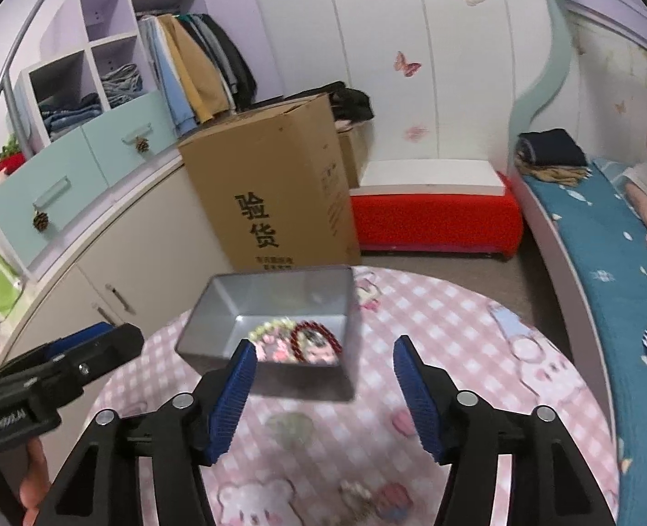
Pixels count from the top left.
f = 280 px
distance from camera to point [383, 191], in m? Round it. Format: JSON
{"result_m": 1.17}
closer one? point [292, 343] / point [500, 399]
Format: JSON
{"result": "point [500, 399]"}
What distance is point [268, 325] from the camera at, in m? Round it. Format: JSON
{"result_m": 0.28}
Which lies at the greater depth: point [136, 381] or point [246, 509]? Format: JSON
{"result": "point [136, 381]"}
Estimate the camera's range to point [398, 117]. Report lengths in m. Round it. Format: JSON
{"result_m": 1.22}
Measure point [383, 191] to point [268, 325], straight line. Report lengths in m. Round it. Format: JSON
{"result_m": 1.02}
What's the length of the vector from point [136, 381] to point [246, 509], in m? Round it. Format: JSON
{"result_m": 0.21}
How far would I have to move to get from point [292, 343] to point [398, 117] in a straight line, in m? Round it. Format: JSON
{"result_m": 1.31}
